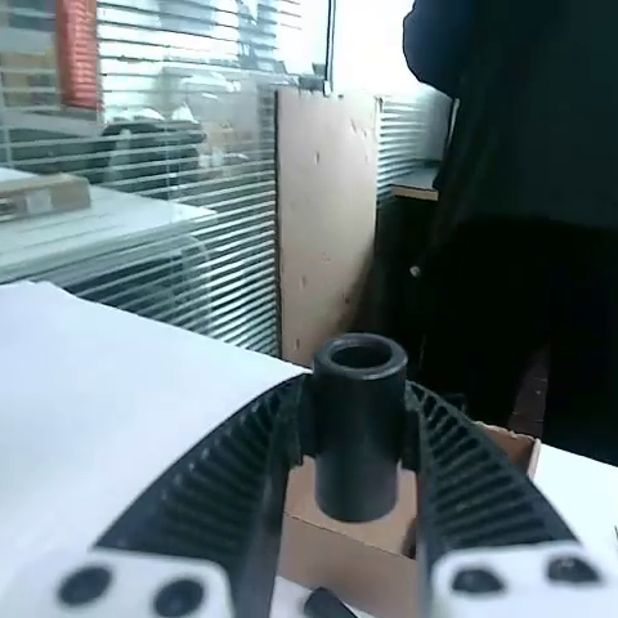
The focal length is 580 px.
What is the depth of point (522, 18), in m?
0.722
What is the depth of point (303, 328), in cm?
131.4
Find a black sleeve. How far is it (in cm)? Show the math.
Location: (359, 425)
Edges: (349, 521), (363, 334)
Span in pixels = √((363 - 349)² + (521 - 334)²) = 188 px
True span ≈ 4.6 cm
Distance = focal length × true span / span in pixels = 580 × 4.6 / 188 = 14.2 cm
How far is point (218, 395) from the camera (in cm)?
53.0
